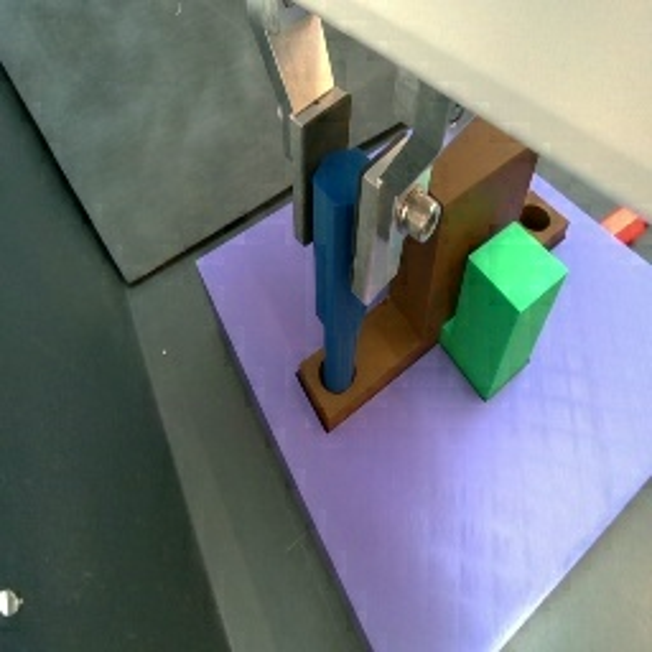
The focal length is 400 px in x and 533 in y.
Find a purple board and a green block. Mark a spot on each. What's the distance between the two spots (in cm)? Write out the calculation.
Purple board: at (444, 515), depth ≈ 18.0 cm
Green block: at (513, 283), depth ≈ 17.0 cm
Gap across the image ≈ 8.2 cm
Depth gap = 18.0 - 17.0 = 1.0 cm
Distance = √(gap across the image² + depth gap²) = √(8.2² + 1.0²) = 8.3 cm
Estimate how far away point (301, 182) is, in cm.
13.8
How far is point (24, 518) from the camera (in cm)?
14.3
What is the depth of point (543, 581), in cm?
16.4
